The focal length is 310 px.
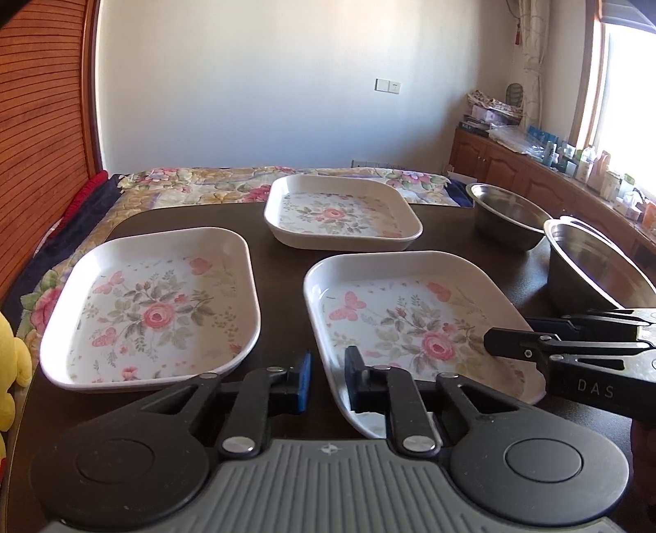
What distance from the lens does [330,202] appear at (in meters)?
0.32

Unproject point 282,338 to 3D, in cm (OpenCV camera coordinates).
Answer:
(-2.8, 3.0, 17.3)

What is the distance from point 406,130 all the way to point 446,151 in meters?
0.35

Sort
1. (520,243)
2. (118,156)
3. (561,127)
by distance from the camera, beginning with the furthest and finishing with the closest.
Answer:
(118,156) > (561,127) > (520,243)

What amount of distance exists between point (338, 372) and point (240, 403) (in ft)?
0.24

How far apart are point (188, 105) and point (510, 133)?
191.2 centimetres

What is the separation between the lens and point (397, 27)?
1.32 meters

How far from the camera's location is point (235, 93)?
144.6 centimetres

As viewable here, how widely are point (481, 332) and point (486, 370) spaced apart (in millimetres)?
31

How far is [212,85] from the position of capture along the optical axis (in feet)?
4.53

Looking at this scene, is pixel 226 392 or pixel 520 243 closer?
pixel 226 392

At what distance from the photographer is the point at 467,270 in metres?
0.21

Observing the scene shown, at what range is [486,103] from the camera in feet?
4.94

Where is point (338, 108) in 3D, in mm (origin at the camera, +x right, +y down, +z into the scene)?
(44, -1076, 1631)

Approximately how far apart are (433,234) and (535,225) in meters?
0.15

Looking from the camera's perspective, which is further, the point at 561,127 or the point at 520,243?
the point at 561,127

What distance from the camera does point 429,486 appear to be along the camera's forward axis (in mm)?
45

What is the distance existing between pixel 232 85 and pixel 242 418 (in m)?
1.87

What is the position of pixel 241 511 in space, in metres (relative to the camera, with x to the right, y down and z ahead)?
(-0.015, 0.039, 0.041)

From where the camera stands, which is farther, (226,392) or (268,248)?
(268,248)

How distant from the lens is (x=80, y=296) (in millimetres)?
165

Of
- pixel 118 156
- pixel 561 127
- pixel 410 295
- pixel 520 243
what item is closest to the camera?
pixel 410 295

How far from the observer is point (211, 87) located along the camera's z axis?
139.0 centimetres
